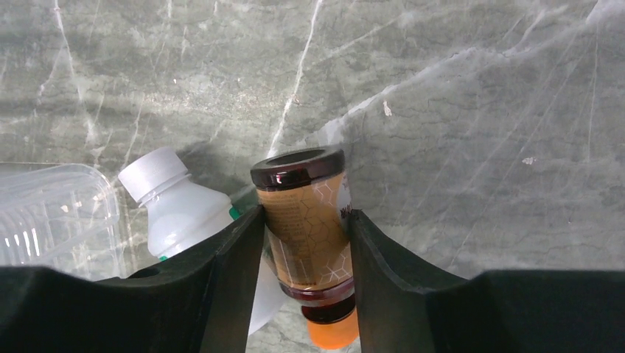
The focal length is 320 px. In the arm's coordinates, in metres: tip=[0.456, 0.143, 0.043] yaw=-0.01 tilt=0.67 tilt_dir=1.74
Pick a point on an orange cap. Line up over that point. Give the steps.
Orange cap: pixel (332, 336)
Spot straight below the gripper: (306, 215)
Offset right in the image: about 0.014 m
Offset up in the image: about -0.060 m
Image right, in the arm's axes = (cos(yaw), sin(yaw)) = (cos(-0.01), sin(-0.01)) = (1.000, -0.010)
Image up, in the arm's axes = (-sin(yaw), cos(yaw)) = (0.010, 1.000)
Move = offset right * image right + offset up * image up = 0.014 * (1.000, -0.010) + (-0.060) * (0.010, 1.000) = (0.013, -0.060) m
New position = tip + move = (0.456, 0.143) + (0.013, -0.060) = (0.469, 0.083) m
Distance to move = sqrt(0.013^2 + (-0.060)^2) = 0.061 m
Lined up before the move (within 0.02 m)? 0.061 >= 0.02, so no
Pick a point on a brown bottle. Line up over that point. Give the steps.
Brown bottle: pixel (298, 178)
Spot straight below the gripper: (306, 215)
Offset right in the image: about -0.001 m
Offset up in the image: about 0.021 m
Image right, in the arm's axes = (cos(yaw), sin(yaw)) = (cos(-0.01), sin(-0.01)) = (1.000, -0.010)
Image up, in the arm's axes = (-sin(yaw), cos(yaw)) = (0.010, 1.000)
Move = offset right * image right + offset up * image up = -0.001 * (1.000, -0.010) + 0.021 * (0.010, 1.000) = (-0.001, 0.021) m
New position = tip + move = (0.456, 0.143) + (-0.001, 0.021) = (0.455, 0.164) m
Distance to move = sqrt((-0.001)^2 + 0.021^2) = 0.021 m
Lined up before the move (within 0.02 m)? 0.021 >= 0.02, so no
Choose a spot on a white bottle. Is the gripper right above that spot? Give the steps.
White bottle: pixel (191, 211)
Spot straight below the gripper: (306, 215)
Offset right in the image: about -0.053 m
Offset up in the image: about 0.002 m
Image right, in the arm's axes = (cos(yaw), sin(yaw)) = (cos(-0.01), sin(-0.01)) = (1.000, -0.010)
Image up, in the arm's axes = (-sin(yaw), cos(yaw)) = (0.010, 1.000)
Move = offset right * image right + offset up * image up = -0.053 * (1.000, -0.010) + 0.002 * (0.010, 1.000) = (-0.053, 0.003) m
New position = tip + move = (0.456, 0.143) + (-0.053, 0.003) = (0.403, 0.146) m
Distance to move = sqrt((-0.053)^2 + 0.003^2) = 0.053 m
Lined up (within 0.02 m)? 0.053 >= 0.02, so no
